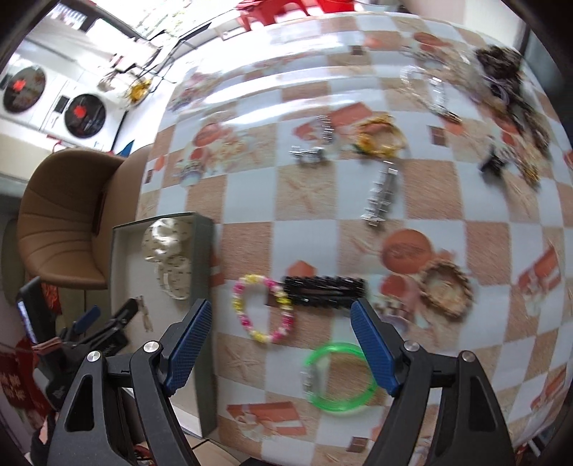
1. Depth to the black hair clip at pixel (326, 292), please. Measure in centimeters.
In this image, the depth of the black hair clip at pixel (326, 292) is roughly 19.7 cm.
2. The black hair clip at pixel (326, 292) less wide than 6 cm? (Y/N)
Y
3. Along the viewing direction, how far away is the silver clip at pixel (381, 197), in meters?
Measured from the camera, the silver clip at pixel (381, 197) is 0.187 m away.
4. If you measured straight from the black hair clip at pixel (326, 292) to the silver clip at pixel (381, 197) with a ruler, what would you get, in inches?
The distance of the black hair clip at pixel (326, 292) from the silver clip at pixel (381, 197) is about 4.0 in.
